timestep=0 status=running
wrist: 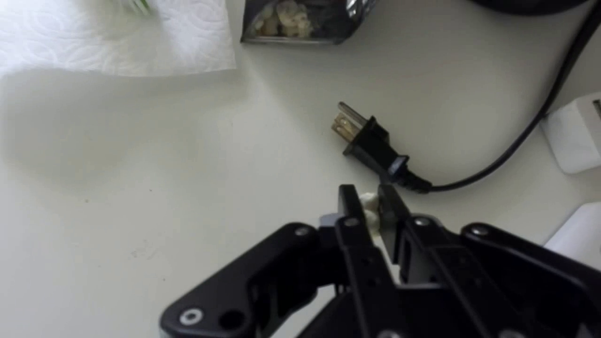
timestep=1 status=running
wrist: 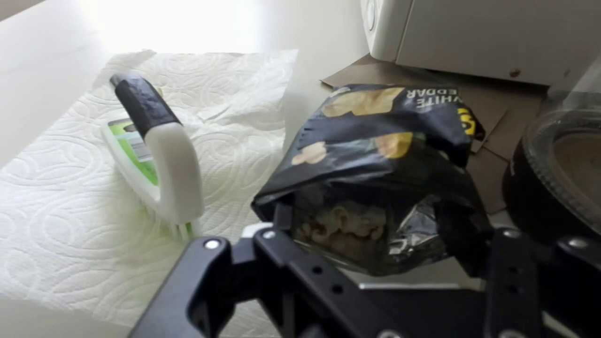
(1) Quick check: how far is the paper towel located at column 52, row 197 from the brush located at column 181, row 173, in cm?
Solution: 9.0 cm.
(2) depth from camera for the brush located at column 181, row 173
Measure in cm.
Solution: 16.7 cm.
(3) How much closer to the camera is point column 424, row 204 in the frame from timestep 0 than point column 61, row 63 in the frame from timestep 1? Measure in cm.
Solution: 10.6 cm.
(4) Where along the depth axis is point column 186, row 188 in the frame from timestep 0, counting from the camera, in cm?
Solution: 22.7 cm.
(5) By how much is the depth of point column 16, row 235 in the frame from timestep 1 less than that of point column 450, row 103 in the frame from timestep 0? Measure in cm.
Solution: 7.3 cm.
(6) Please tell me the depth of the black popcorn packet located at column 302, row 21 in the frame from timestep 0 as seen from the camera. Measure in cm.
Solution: 23.1 cm.
